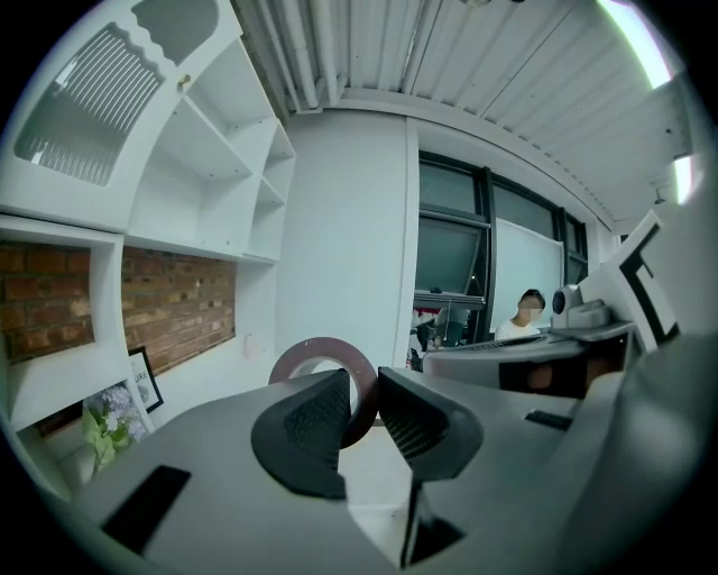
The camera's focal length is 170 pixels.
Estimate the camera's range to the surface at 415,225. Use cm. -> 115.6cm
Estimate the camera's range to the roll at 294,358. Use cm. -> 9.9cm
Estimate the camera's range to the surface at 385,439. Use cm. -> 102.4cm
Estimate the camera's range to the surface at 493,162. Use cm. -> 132.6cm
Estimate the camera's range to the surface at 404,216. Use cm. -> 115.2cm
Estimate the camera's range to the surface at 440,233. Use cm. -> 158.1cm
